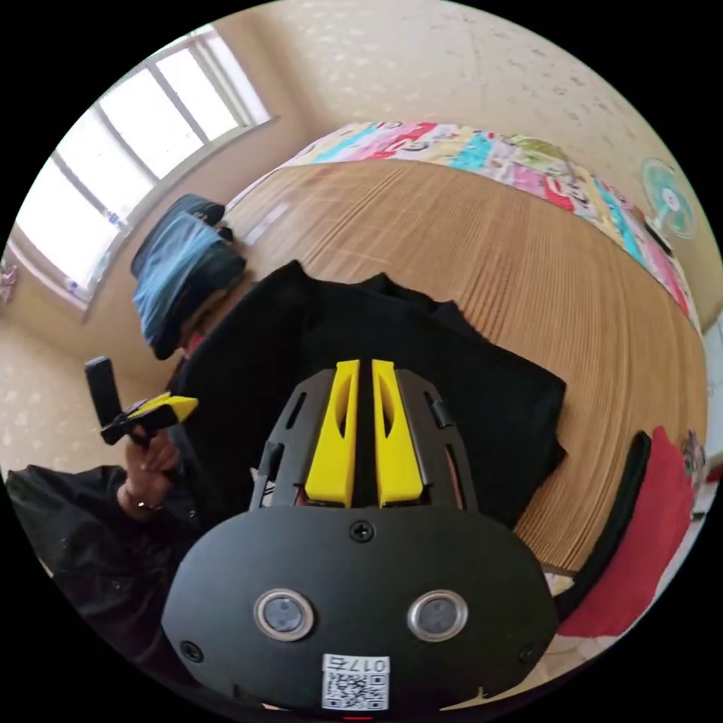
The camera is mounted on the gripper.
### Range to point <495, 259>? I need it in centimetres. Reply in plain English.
36.1 cm or so.

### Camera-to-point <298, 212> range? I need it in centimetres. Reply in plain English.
Estimated at 58.1 cm.

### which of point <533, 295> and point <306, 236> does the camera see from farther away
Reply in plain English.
Point <306, 236> is more distant.

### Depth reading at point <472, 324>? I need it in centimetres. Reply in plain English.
33.4 cm, roughly.

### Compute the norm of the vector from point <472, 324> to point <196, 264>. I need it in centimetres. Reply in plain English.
It comes to 67.3 cm.

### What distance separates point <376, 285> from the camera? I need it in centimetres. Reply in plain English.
36.9 cm, roughly.

